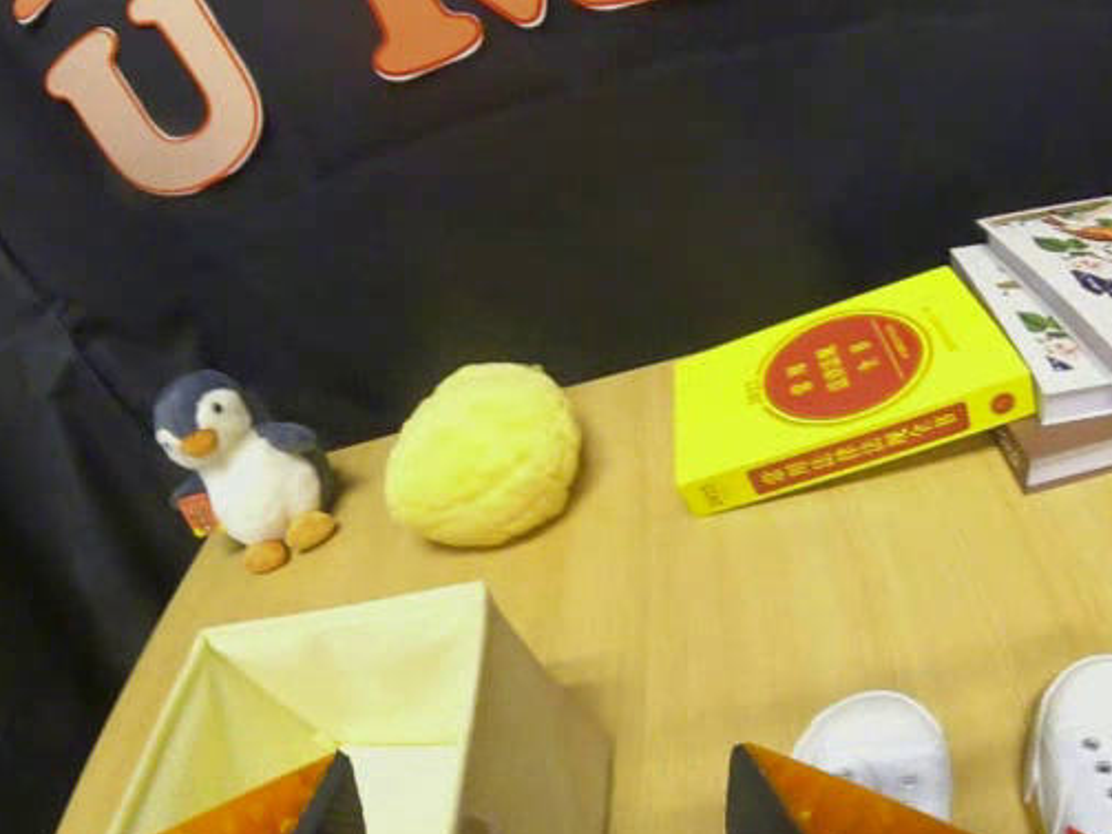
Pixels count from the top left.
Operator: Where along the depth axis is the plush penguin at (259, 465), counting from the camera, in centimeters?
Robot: 66.1
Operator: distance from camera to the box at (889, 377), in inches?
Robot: 18.2
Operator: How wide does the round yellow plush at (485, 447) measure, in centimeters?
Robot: 13.8
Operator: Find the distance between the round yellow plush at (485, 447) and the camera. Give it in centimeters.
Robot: 52.7
